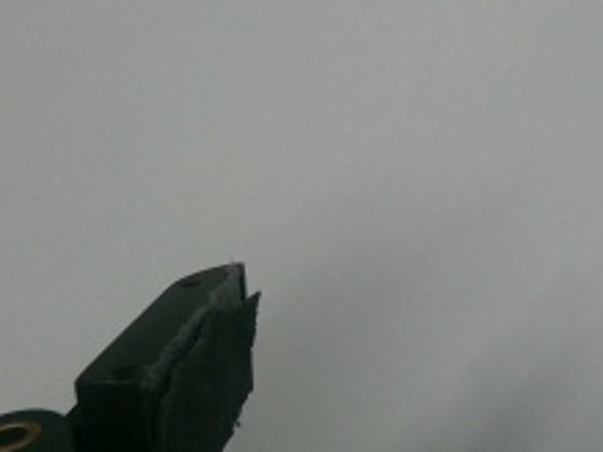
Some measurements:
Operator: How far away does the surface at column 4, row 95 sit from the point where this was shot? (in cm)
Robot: 24.1 cm
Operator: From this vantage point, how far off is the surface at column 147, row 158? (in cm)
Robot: 21.6 cm
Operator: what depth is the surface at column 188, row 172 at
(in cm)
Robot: 21.0 cm
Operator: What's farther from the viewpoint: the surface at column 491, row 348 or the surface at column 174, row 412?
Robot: the surface at column 491, row 348
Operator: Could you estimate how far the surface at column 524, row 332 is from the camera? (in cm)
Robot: 16.1 cm
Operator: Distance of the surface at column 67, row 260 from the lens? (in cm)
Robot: 19.2 cm
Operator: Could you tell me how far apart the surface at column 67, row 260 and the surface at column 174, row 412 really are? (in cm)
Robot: 13.2 cm
